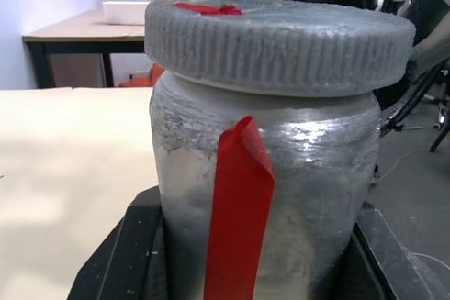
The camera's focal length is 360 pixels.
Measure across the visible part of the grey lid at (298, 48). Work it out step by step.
True span ≈ 4.7 cm
Endpoints: (145, 40), (410, 54)
Span in pixels = √((410 − 145)² + (54 − 40)²) = 265 px
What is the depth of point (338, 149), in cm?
6.2
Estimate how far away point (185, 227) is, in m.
0.069
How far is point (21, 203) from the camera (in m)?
0.373
